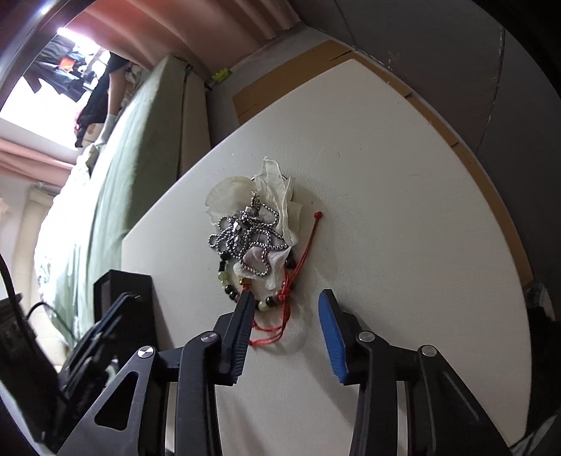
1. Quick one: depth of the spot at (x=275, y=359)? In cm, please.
The spot at (x=275, y=359) sits about 13.5 cm away.
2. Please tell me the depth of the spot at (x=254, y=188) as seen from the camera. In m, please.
I'd say 0.161 m.
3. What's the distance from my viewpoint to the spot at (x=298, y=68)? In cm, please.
Somewhere near 83.0 cm.
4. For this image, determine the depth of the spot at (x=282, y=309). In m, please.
0.140 m.
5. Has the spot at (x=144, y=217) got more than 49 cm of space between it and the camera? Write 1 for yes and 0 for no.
0
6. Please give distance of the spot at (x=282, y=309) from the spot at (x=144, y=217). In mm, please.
Just about 259 mm.
